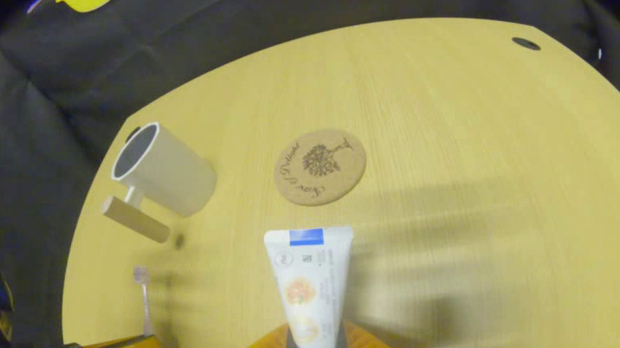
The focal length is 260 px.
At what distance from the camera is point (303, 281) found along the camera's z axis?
0.10 metres

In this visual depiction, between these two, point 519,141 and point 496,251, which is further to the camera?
point 519,141

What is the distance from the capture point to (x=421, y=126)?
22.6cm

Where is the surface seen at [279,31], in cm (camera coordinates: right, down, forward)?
(-7.0, -37.6, 50.9)

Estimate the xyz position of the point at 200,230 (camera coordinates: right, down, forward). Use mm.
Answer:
(-113, 62, 244)

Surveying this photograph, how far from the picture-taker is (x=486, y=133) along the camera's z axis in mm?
196

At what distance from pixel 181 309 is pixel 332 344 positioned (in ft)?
0.58

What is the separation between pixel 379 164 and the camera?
0.22m

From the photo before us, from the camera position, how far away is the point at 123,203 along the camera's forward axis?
17.3 centimetres

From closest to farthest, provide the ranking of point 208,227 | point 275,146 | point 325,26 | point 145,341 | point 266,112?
point 145,341, point 208,227, point 275,146, point 266,112, point 325,26

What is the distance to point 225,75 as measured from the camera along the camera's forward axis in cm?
48.0

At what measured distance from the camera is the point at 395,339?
128 millimetres

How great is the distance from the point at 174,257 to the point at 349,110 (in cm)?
25.9

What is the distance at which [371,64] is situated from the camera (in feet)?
1.05

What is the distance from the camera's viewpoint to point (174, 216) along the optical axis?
0.27 m

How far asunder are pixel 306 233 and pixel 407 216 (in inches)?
4.31

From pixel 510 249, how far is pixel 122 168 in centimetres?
34.6

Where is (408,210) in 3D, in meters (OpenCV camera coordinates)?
(0.074, 0.029, 0.181)

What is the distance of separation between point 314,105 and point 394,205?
17.3 cm

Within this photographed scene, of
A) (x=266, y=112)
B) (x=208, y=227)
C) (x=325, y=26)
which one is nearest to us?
(x=208, y=227)

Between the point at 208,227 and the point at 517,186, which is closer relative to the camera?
the point at 517,186

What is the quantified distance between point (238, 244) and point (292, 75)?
11.53 inches

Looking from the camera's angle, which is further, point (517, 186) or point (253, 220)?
point (253, 220)
